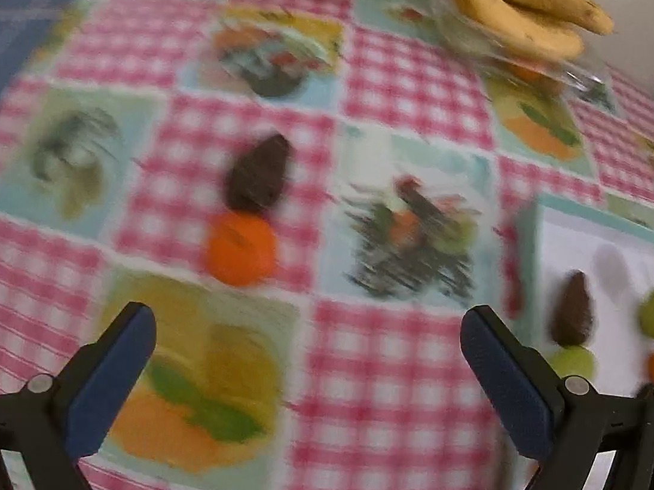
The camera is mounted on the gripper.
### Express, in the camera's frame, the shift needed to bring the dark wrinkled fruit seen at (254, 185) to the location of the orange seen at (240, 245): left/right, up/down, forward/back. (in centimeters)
0.5 centimeters to the left, then 3.0 centimeters down, then 1.7 centimeters back.

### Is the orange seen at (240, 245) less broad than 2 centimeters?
No.

